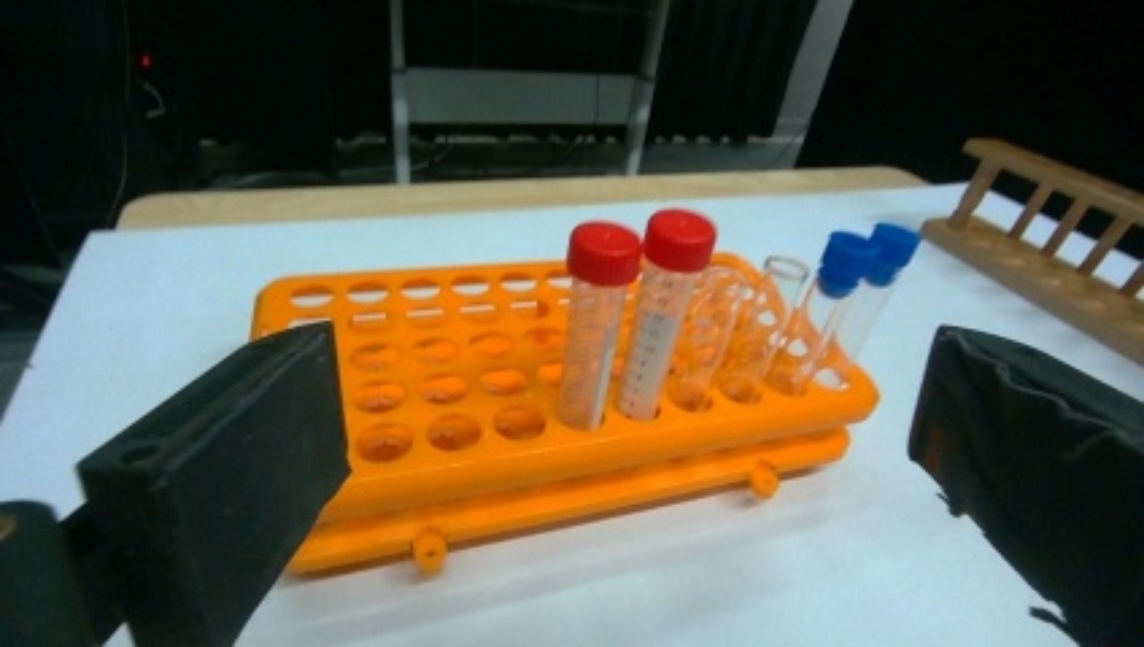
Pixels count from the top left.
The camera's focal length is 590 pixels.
In a left-right flipped copy of this picture, which side would the blue cap near column 851, row 252 be on relative to the red cap near column 605, row 249, right or left?
=> left
To nest the blue cap near column 851, row 252 onto the red cap near column 605, row 249, which horizontal direction must the blue cap near column 851, row 252 move as the camera sees it: right or left?
=> left
